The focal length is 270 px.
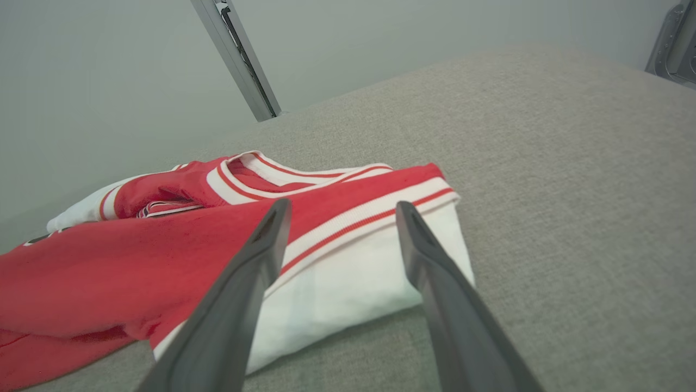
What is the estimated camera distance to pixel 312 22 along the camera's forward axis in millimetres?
542

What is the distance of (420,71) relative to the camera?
336 mm

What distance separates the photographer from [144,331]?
5.80 inches

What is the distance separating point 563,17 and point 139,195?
2.746 ft

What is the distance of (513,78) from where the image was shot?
0.256m

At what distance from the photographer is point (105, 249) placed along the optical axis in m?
0.159

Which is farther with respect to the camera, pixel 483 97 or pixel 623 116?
pixel 483 97

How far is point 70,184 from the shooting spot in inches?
27.11

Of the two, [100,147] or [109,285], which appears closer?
[109,285]

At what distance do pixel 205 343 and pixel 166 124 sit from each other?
716mm

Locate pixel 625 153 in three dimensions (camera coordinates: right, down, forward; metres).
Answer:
(0.173, -0.024, 0.159)

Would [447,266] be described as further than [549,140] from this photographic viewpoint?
No

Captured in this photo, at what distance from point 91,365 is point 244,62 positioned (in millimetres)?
581

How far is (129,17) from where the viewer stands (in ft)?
1.594

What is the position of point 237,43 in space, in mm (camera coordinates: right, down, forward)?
(-232, -316, 558)

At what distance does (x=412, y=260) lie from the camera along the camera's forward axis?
0.278ft

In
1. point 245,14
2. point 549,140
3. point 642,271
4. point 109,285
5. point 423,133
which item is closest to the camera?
point 642,271

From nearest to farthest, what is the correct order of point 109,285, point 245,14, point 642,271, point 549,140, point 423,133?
point 642,271, point 109,285, point 549,140, point 423,133, point 245,14

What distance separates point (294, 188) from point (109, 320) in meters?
0.133

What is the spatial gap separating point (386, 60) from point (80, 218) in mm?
596

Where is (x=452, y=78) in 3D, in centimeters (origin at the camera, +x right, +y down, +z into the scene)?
(11.5, -12.6, 29.1)

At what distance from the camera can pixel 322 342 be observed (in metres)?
0.125

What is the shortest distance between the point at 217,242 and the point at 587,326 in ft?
0.599
